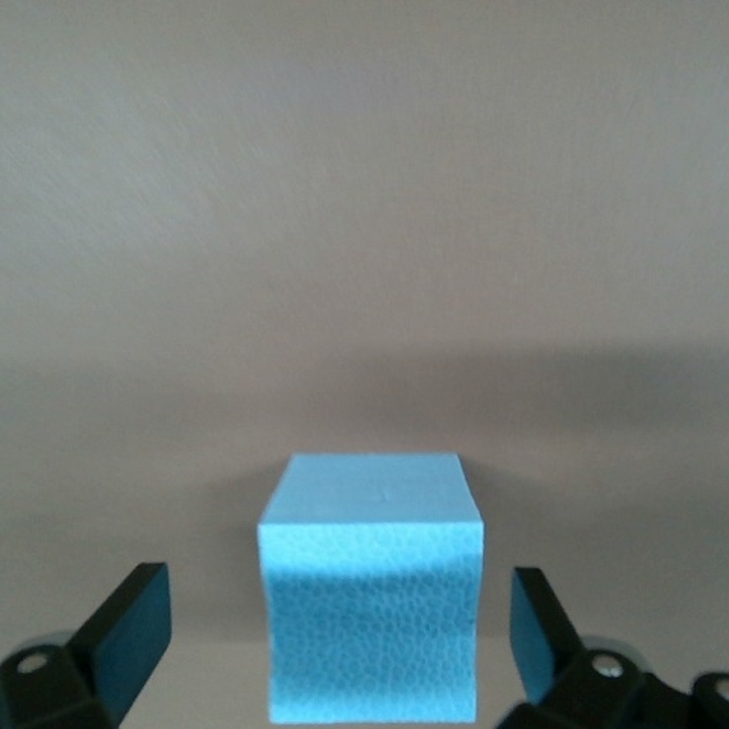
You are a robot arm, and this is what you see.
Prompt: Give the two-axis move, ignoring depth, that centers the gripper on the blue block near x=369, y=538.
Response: 0.7 cm to the right and 1.8 cm up

